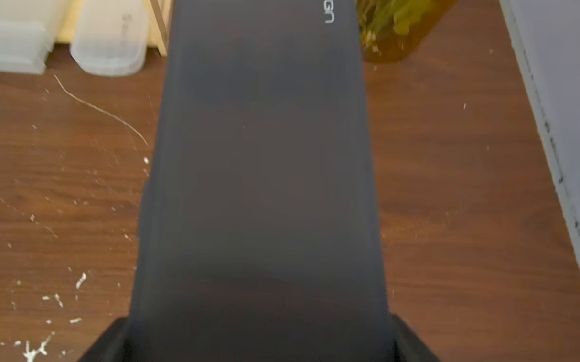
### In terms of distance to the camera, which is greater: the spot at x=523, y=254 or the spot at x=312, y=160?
spot at x=523, y=254

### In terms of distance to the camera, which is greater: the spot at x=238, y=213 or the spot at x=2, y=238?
spot at x=2, y=238

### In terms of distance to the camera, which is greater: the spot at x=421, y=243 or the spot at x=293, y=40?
spot at x=421, y=243

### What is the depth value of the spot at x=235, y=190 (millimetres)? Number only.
93

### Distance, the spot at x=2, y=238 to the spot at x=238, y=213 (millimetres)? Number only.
344

